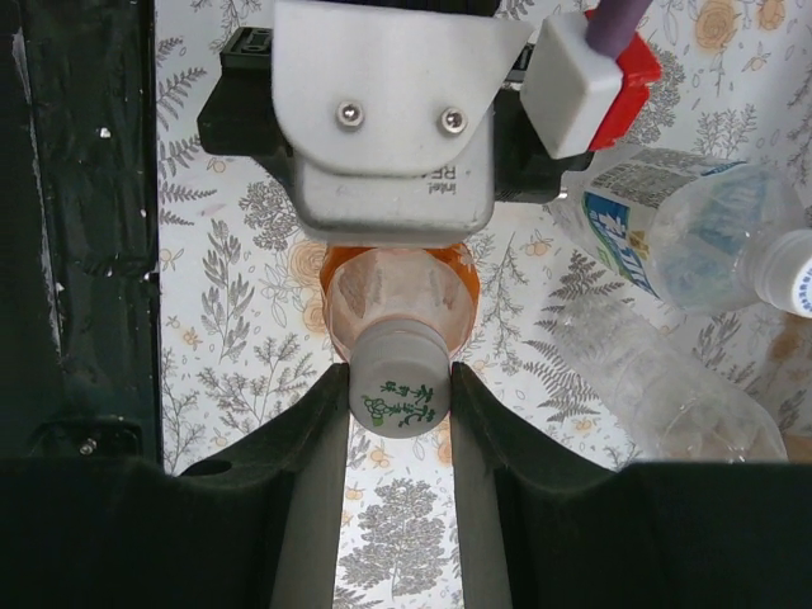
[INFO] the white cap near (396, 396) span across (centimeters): 3
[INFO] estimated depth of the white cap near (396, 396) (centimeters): 13
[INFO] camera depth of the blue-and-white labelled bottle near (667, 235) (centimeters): 22
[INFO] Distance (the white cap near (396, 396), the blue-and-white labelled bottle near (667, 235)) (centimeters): 16
